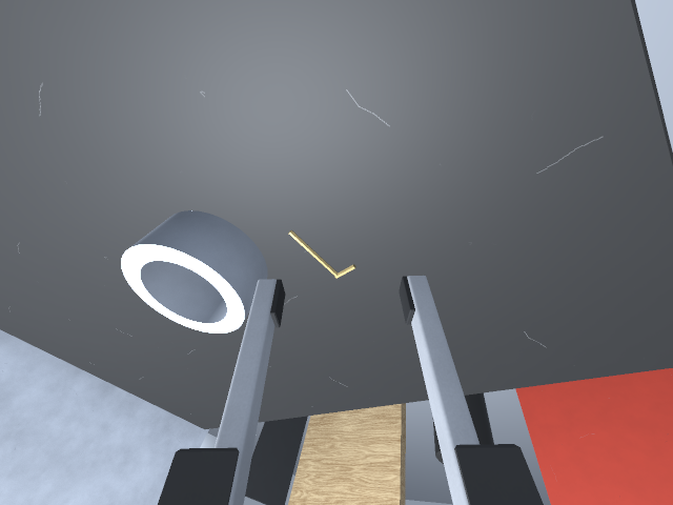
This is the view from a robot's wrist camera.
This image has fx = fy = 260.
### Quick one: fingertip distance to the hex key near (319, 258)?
~91 millimetres

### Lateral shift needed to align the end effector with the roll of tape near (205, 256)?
99 millimetres left

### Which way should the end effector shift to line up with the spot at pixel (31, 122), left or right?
left

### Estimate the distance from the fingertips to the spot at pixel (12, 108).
~283 millimetres

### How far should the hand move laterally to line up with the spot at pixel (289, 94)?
29 millimetres left

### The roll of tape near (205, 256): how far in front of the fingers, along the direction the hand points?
~51 millimetres

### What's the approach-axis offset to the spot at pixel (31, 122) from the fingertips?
~130 millimetres

